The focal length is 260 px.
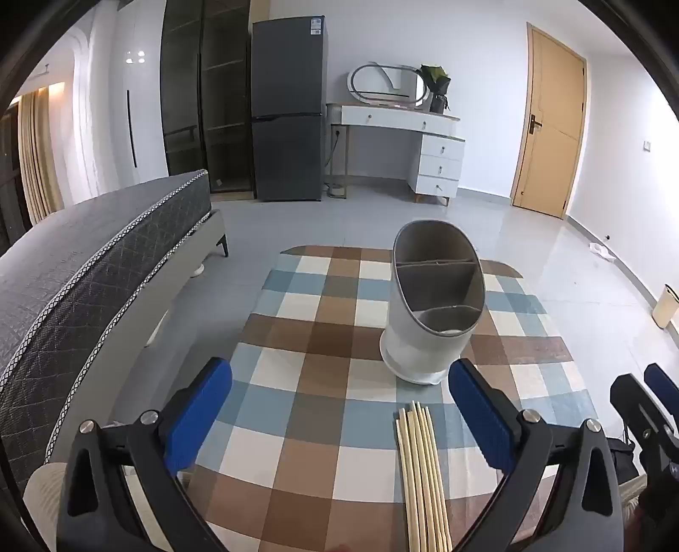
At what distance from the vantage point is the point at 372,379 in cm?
32.3

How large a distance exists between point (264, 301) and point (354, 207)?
56.61 inches

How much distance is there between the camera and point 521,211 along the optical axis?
2099 mm

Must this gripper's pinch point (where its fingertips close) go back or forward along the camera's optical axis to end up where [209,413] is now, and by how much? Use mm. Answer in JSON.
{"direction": "back", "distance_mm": 48}

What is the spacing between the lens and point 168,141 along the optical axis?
59.61 inches

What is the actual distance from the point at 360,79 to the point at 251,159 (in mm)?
1088

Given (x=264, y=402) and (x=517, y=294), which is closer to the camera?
(x=264, y=402)

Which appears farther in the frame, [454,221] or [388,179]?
[388,179]

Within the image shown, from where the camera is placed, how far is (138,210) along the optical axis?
23.93 inches

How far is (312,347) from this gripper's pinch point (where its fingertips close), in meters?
0.240

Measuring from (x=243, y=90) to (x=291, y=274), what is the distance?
1.676 meters

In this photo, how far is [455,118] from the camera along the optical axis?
1411 millimetres

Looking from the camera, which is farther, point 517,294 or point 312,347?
point 517,294

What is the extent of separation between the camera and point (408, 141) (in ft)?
6.394

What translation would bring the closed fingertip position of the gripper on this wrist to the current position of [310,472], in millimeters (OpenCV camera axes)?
(-29, 157, 94)

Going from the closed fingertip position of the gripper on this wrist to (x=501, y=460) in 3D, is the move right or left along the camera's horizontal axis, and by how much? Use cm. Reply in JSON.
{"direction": "right", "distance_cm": 4.9}

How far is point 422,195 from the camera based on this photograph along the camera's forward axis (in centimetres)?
196.4

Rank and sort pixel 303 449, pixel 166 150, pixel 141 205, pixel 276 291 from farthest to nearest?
pixel 166 150 > pixel 141 205 > pixel 276 291 > pixel 303 449

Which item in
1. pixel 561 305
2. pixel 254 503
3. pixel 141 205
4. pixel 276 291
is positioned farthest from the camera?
pixel 561 305

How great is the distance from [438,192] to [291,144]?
112.4 cm

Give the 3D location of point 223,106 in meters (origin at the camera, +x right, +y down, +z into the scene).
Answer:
(-0.826, -1.305, 1.393)

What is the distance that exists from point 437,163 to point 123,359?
2033mm

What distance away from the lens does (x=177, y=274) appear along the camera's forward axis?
0.767 metres

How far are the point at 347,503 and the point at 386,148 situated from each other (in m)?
2.342

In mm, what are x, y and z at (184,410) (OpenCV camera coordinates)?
(-50, 40, 68)

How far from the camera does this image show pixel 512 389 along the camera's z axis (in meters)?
0.296

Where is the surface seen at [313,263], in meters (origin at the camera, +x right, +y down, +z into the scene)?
(-0.052, -0.052, 0.530)
